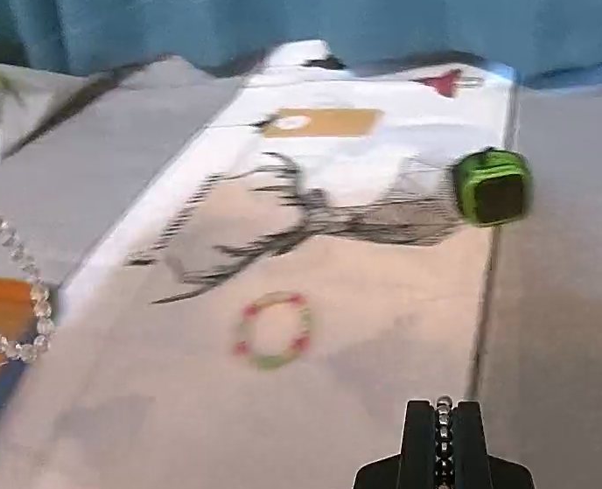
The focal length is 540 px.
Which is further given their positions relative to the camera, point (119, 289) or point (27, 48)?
point (27, 48)

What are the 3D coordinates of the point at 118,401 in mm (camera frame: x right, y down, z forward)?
(-111, 88, 295)

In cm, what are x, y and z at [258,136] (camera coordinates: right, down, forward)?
(-4.3, -10.4, 51.4)

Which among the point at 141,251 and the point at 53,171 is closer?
the point at 141,251

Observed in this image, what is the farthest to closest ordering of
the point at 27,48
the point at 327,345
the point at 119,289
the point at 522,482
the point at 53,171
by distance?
the point at 27,48 > the point at 53,171 > the point at 119,289 > the point at 327,345 > the point at 522,482

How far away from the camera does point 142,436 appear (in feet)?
0.892

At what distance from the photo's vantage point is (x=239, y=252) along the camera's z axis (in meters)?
0.376

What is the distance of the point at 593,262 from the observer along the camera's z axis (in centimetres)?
28.8

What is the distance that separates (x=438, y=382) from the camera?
25.4 cm

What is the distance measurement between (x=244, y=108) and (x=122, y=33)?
0.921ft

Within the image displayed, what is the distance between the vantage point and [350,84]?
0.568 meters

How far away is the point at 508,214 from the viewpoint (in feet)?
1.083

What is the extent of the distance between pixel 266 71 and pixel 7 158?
1.254ft

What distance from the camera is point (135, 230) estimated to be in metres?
0.432

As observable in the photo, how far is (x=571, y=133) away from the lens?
406 mm

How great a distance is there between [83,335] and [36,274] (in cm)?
11.6

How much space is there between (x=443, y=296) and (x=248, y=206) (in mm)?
182

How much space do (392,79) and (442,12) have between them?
0.306 ft

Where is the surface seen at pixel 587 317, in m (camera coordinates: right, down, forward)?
(0.152, 0.039, 0.258)

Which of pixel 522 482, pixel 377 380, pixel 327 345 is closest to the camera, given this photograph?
pixel 522 482

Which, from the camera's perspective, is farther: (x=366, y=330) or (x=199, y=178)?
(x=199, y=178)

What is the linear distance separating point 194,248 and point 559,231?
0.836ft

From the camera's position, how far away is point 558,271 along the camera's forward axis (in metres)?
0.290
